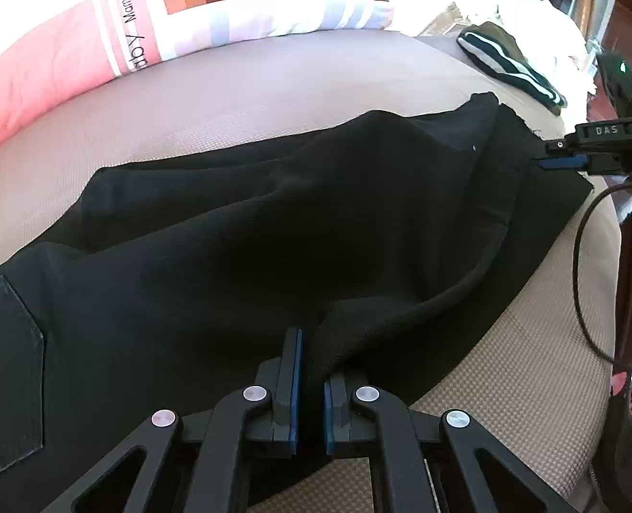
**I need to know: is pixel column 339, row 77 nearer the camera than pixel column 189, row 286 is?
A: No B: Yes**
A: No

**Estimate the camera's range to pixel column 215, row 331.
A: 21.0 cm B: 14.0 cm C: 31.5 cm**
B: 14.0 cm

**Need the farther of pixel column 474, row 397 and pixel column 278, row 23 from the camera.
A: pixel column 278, row 23 B: pixel column 474, row 397**
A: pixel column 278, row 23

**For this photo, is pixel column 493, row 383 or pixel column 462, row 82 closer to the camera?
A: pixel column 493, row 383 B: pixel column 462, row 82**
A: pixel column 493, row 383

**How long would a straight line from pixel column 474, row 397 to pixel column 215, row 331 be?
A: 16.4 cm B: 24.1 cm C: 11.1 cm**
A: 16.4 cm

**How far is pixel column 189, row 286 to pixel column 278, row 23?
A: 12.2 cm B: 91.3 cm C: 23.8 cm D: 46.7 cm**
D: 46.7 cm

